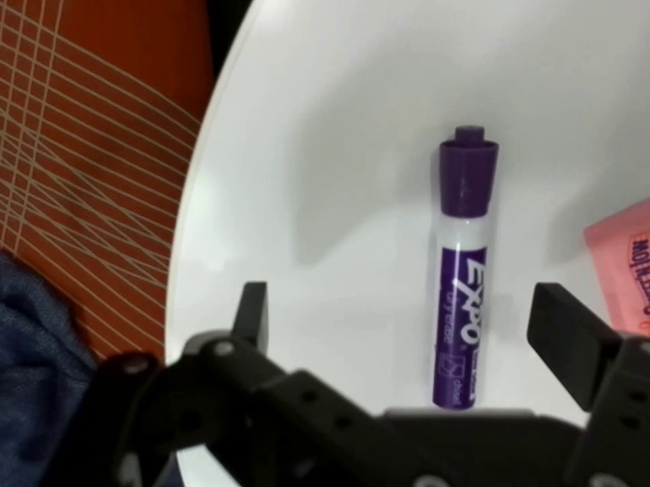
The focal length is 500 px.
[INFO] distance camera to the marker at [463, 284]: 172 mm
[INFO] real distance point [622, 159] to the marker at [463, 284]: 69 mm
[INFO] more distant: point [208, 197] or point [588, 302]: Point [588, 302]
